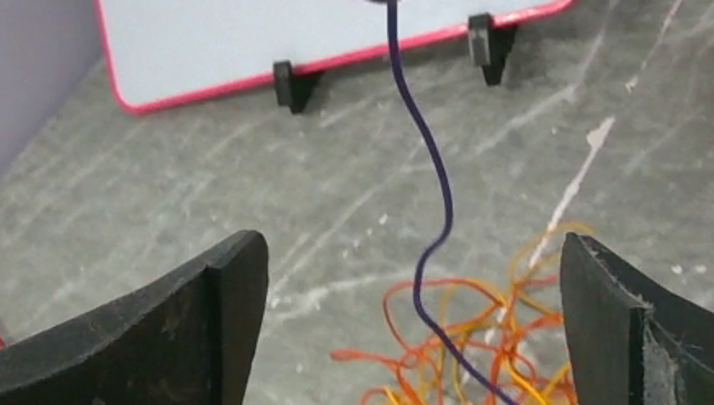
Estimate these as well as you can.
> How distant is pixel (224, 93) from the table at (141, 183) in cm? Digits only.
9.4
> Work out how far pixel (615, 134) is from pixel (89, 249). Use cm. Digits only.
39.4
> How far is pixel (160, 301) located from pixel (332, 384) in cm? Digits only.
29.6
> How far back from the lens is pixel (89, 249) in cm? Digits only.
56.0
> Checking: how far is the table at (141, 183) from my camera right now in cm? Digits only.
56.9
